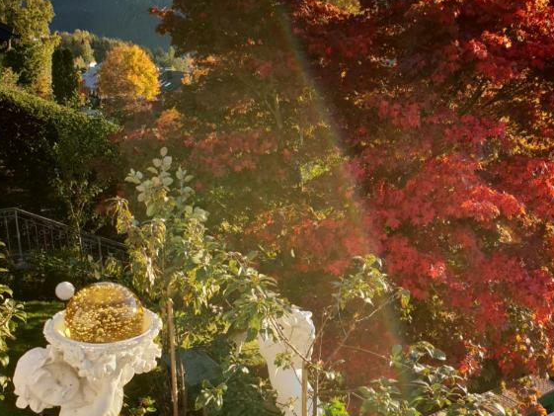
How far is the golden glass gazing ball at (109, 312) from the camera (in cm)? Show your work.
Opposite edges: (64, 315), (145, 316)
Actual span ≈ 22.1 cm
Span in the image = √((145 − 64)² + (316 − 315)²) = 81 px
Focal length ≈ 590 px
Distance from the camera = focal length × actual span ÷ span in the image = 590 × 22.1 ÷ 81 = 161.0 cm
